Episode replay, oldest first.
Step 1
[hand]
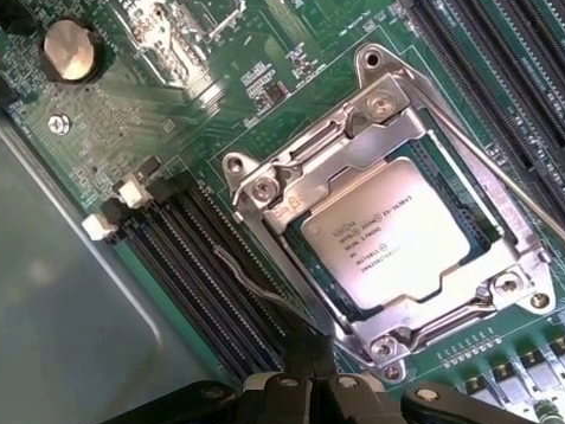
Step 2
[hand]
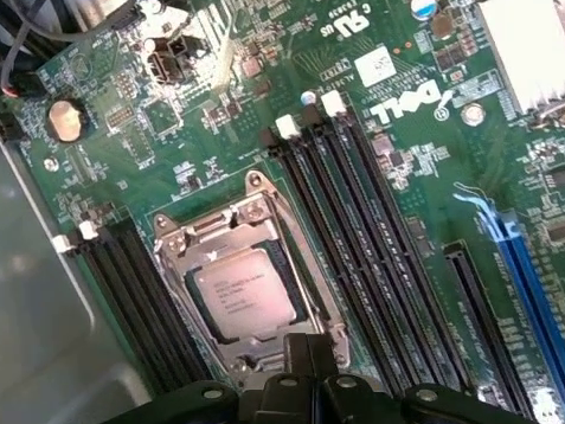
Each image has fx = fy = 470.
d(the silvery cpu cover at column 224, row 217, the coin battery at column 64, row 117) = 96 mm
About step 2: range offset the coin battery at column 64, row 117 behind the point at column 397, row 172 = 33 mm
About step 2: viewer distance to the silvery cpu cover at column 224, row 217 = 213 mm
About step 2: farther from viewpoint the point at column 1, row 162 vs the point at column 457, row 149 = The point at column 1, row 162
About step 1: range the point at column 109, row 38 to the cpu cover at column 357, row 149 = 93 mm
